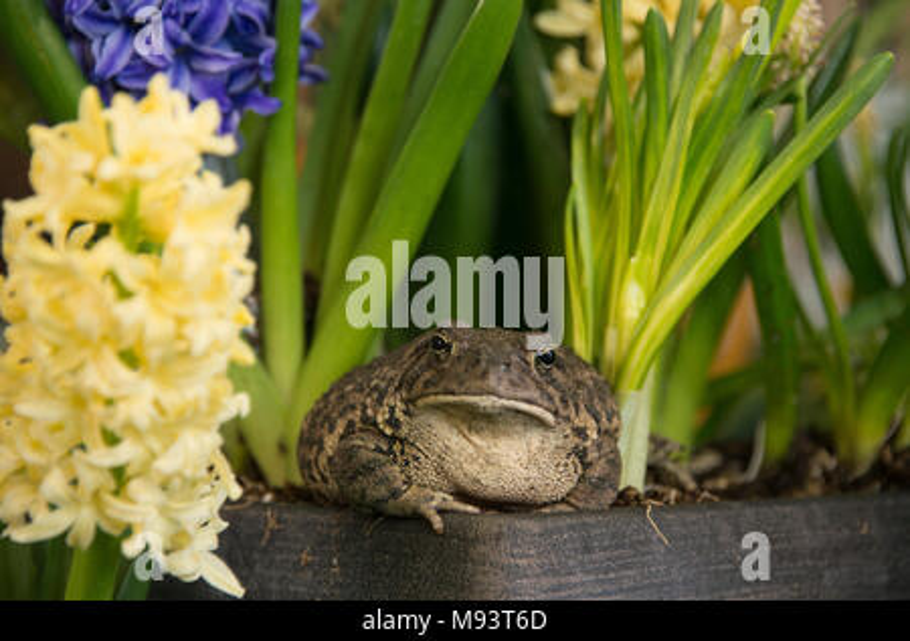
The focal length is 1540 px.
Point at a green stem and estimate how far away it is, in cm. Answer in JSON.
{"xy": [824, 292], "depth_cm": 41.6}
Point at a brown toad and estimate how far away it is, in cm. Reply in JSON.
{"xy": [466, 429], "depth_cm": 35.0}
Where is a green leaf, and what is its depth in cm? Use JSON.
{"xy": [749, 215], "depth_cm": 37.5}
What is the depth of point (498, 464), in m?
0.348
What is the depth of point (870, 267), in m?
0.456
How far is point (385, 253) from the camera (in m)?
0.401
